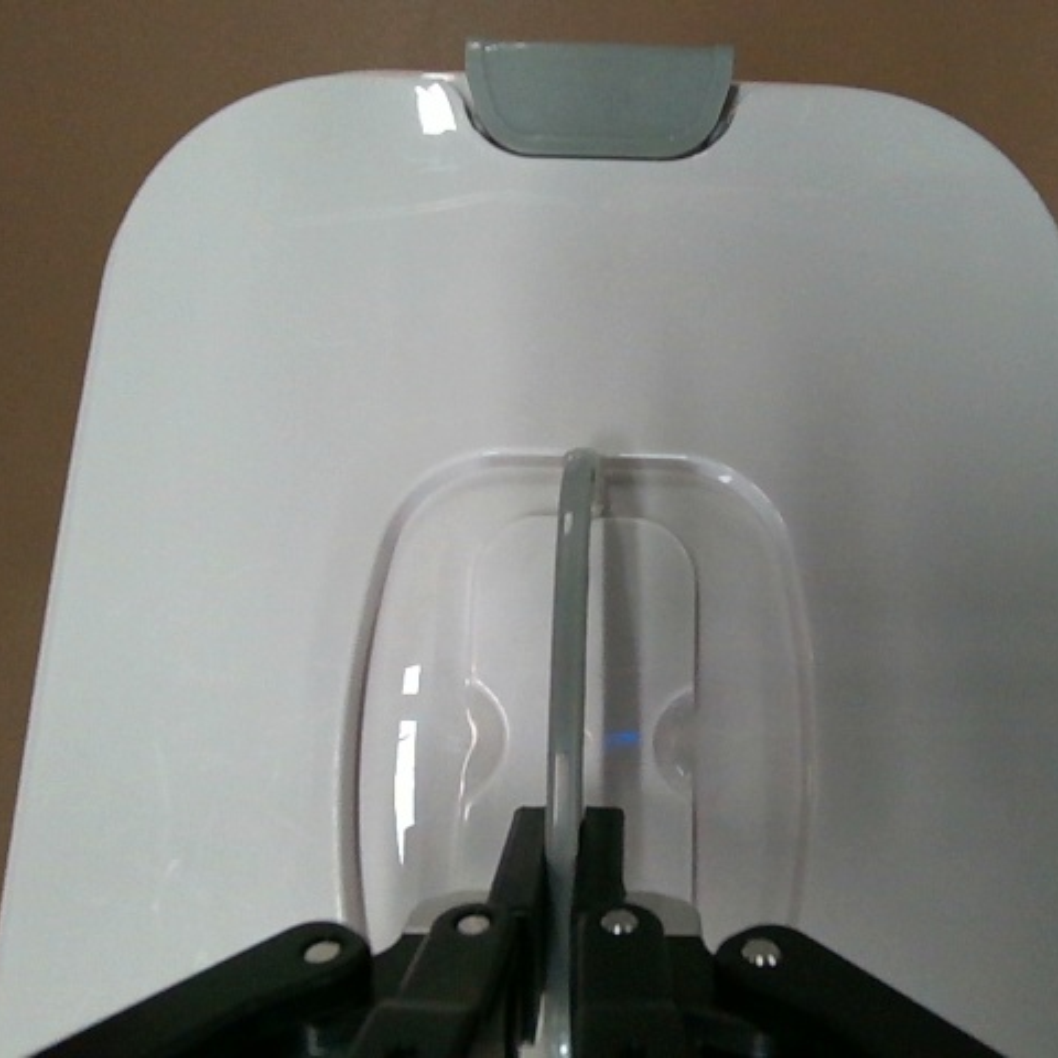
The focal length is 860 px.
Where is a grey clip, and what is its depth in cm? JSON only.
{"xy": [552, 100], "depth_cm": 20.3}
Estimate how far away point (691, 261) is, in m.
0.206
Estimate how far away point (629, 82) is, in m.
0.201
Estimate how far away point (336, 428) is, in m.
0.197
